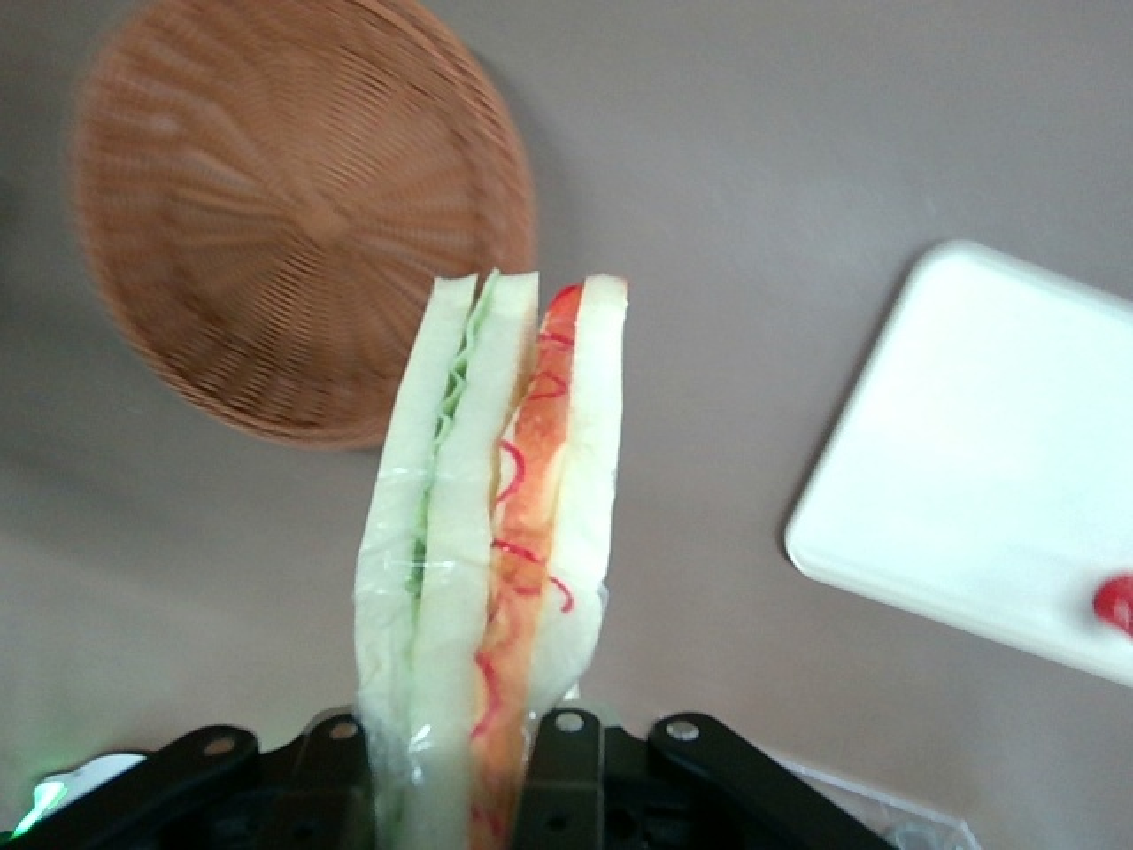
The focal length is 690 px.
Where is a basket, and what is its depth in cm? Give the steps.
Pixel: (292, 160)
Endpoints: (78, 224), (531, 224)
Size in the image = 531 − 78 = 453 px
Real size ≈ 29.0 cm
Distance from the camera = focal length × real size / size in the image = 690 × 29.0 / 453 = 44.2 cm
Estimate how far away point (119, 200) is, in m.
0.445
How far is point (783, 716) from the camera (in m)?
0.595
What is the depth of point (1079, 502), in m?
0.525
